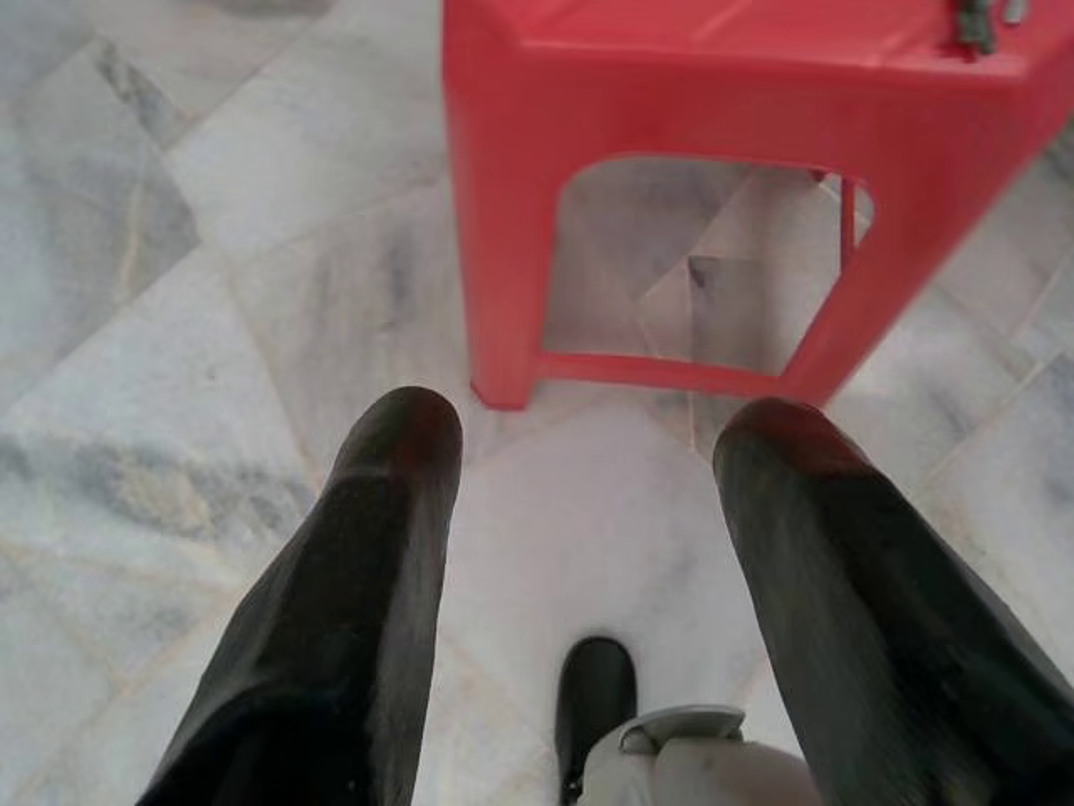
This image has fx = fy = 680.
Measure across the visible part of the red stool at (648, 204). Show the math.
True size ≈ 24.6 cm
Endpoints: (457, 204), (989, 204)
Size in pixels = 989 - 457 = 532 px
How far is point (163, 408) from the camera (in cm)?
69.0
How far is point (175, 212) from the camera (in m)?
0.754
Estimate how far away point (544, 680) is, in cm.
61.5
